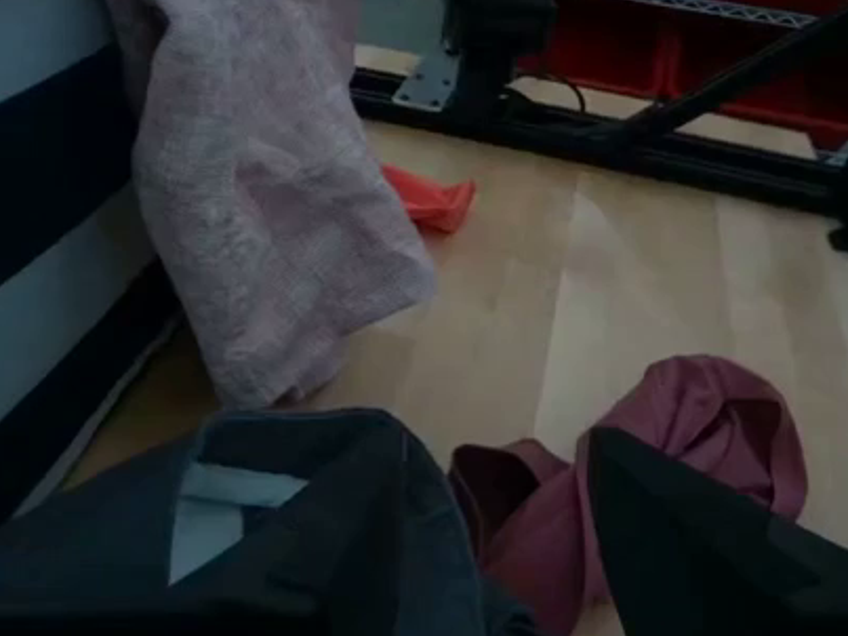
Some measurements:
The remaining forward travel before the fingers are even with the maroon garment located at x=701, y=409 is 23.3cm.
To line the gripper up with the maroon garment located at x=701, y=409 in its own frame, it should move 12.9cm right and 10.3cm down.
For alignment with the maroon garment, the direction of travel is right.
